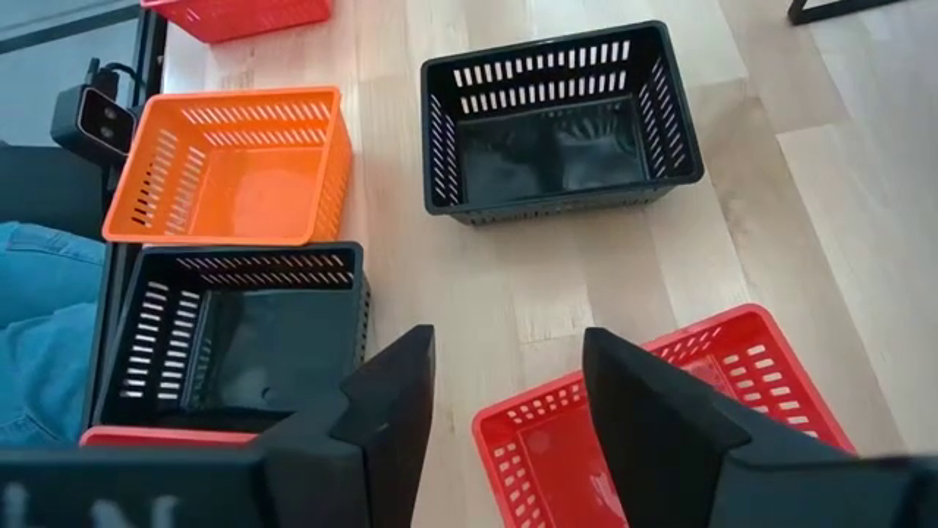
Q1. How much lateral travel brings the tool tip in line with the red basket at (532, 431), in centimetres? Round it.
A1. Right by 3 cm

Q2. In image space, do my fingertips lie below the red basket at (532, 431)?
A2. No

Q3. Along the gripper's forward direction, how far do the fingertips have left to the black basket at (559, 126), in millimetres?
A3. ~266 mm

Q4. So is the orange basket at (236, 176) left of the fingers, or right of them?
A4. Left

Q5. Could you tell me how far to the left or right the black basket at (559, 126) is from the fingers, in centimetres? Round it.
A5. Right by 6 cm

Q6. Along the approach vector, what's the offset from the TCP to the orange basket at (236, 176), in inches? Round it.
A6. ~12 in

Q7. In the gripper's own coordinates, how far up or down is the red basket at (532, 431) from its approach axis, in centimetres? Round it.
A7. Down by 14 cm

